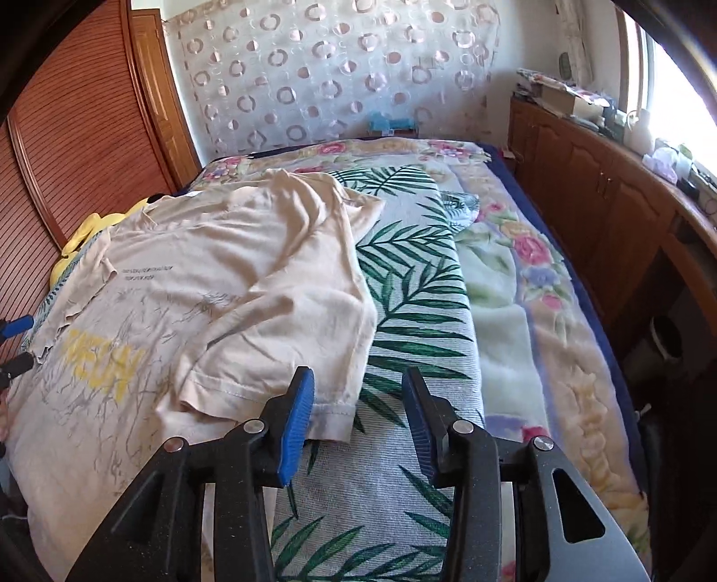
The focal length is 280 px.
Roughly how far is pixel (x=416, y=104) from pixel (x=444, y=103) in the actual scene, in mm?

184 millimeters

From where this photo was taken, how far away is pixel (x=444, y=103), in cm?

139.3 centimeters

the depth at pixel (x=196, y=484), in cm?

6.0 centimeters

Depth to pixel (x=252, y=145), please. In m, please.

1.742 meters

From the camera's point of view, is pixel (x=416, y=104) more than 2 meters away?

no

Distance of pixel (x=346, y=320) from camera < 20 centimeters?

yes

